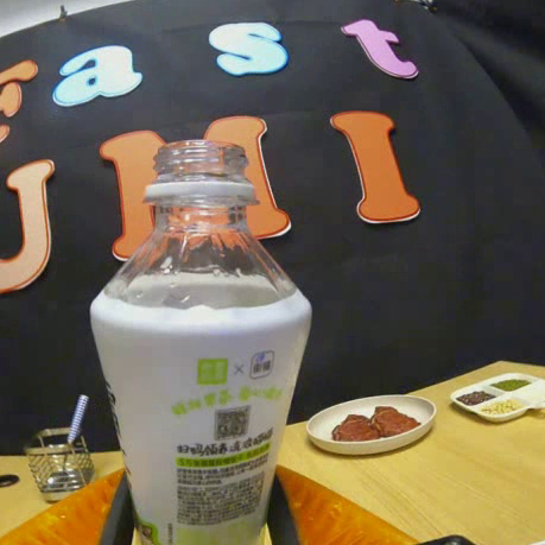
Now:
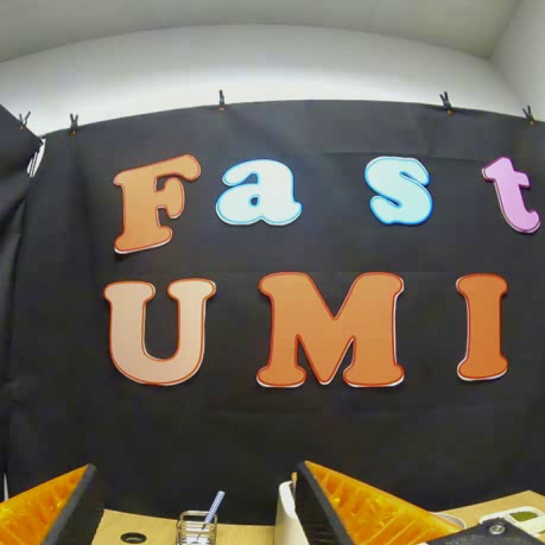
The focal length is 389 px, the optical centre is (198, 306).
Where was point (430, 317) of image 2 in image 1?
[306, 157]
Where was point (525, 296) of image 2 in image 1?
[418, 134]
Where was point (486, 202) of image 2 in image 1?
[350, 52]
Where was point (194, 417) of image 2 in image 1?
[56, 318]
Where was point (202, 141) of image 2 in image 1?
[41, 49]
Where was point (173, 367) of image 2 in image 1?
[23, 264]
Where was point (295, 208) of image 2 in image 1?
[134, 78]
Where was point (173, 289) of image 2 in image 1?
[12, 179]
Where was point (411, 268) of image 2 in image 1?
[273, 111]
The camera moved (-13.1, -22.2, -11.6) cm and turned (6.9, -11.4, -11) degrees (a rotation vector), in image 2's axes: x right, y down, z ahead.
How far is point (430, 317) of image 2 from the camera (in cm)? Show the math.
Same point in image 1: (306, 157)
Lens distortion: too large to triangulate
Depth ≈ 78.7 cm
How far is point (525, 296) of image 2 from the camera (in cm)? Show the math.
Same point in image 1: (418, 134)
Lens distortion: too large to triangulate
Depth ≈ 73.3 cm
